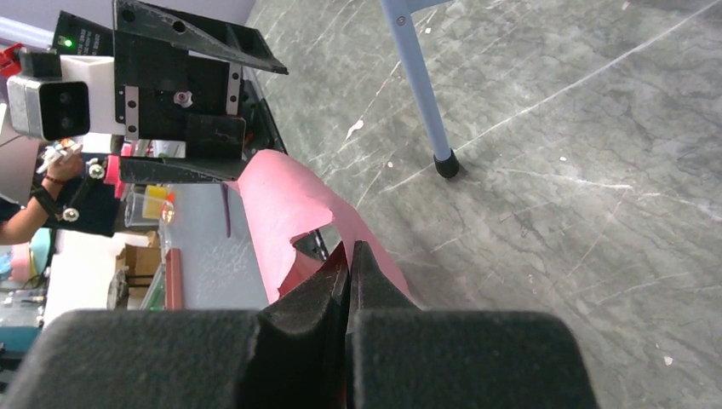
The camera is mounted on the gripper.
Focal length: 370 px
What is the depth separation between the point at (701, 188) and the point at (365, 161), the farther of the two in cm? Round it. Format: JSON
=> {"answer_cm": 22}
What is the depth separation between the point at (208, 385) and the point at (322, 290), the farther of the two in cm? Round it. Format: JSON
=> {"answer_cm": 6}
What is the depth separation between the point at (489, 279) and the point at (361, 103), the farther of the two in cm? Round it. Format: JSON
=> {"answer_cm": 15}
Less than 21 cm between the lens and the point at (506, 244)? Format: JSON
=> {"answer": false}
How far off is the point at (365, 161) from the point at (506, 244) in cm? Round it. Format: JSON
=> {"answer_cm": 19}
